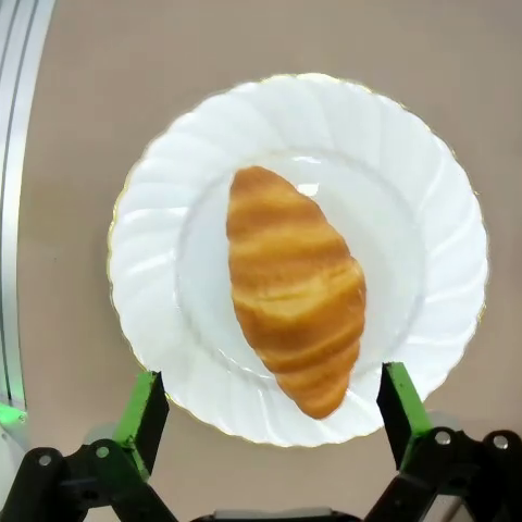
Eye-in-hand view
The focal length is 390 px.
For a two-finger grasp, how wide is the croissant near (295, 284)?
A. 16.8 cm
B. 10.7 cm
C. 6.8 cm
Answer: C. 6.8 cm
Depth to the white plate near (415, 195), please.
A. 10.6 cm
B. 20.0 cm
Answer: B. 20.0 cm
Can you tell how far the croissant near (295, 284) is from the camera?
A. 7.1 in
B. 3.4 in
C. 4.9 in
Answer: A. 7.1 in
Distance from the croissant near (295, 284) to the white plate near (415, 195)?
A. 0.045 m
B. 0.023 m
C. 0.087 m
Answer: C. 0.087 m
